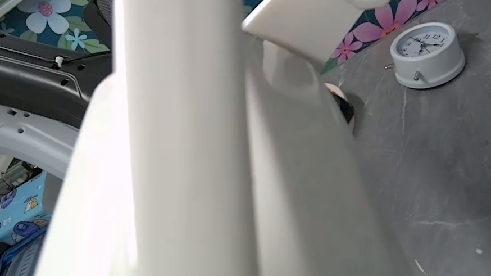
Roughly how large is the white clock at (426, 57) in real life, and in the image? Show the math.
Actual size ≈ 9.1 cm
Edge pixels: (415, 26), (437, 85)
Size in the image = √((437 − 415)² + (85 − 26)²) = 63 px
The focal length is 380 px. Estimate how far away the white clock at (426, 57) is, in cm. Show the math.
Distance = focal length × actual size / size in the image = 380 × 9.1 / 63 = 54.9 cm
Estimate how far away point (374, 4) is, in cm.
16.9
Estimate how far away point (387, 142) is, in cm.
48.8
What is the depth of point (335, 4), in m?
0.179
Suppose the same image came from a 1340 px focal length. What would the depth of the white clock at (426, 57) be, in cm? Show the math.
Distance = focal length × actual size / size in the image = 1340 × 9.1 / 63 = 193.6 cm
